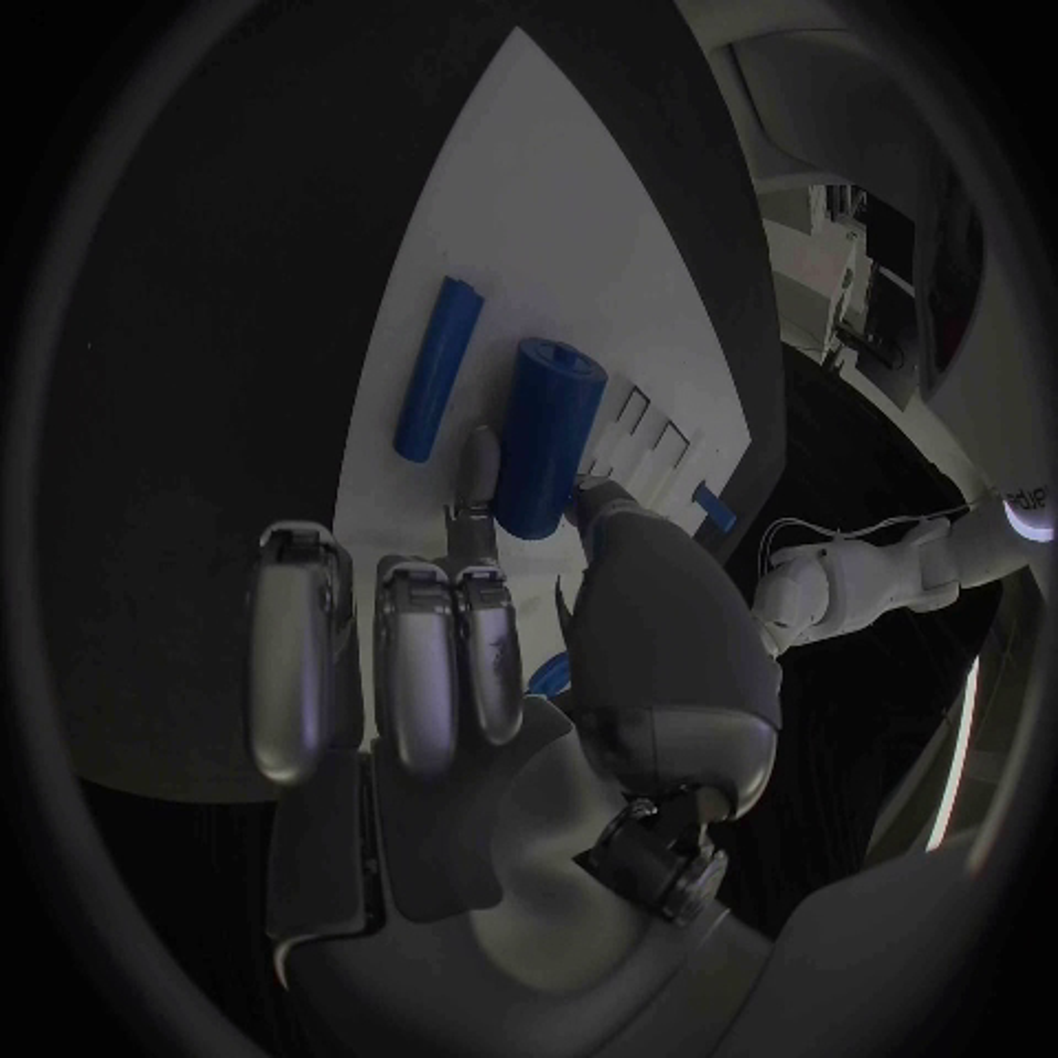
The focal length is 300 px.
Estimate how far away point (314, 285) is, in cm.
6.4
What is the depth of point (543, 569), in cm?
19.6
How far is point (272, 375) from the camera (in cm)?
7.0
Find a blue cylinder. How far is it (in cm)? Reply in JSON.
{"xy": [556, 391], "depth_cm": 9.0}
